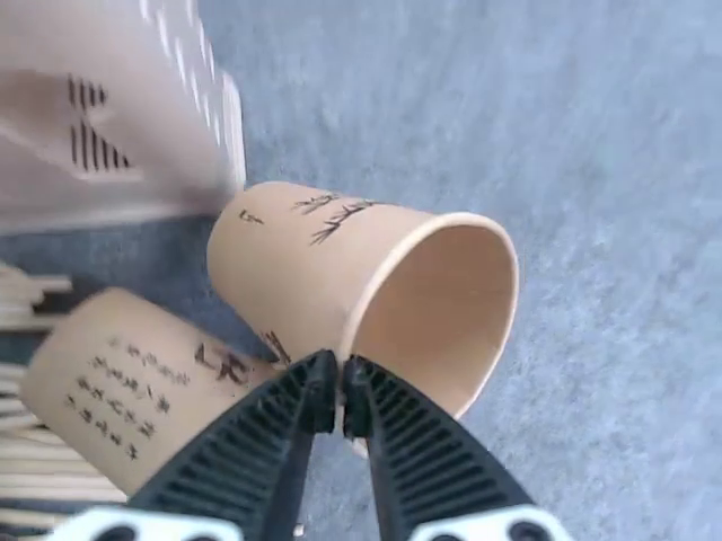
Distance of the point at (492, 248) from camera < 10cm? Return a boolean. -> false
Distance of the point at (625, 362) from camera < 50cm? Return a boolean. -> true
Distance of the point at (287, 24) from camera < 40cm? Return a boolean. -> true
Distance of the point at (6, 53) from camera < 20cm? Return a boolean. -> true
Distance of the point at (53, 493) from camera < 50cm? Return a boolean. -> true
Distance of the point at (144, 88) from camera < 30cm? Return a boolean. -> true
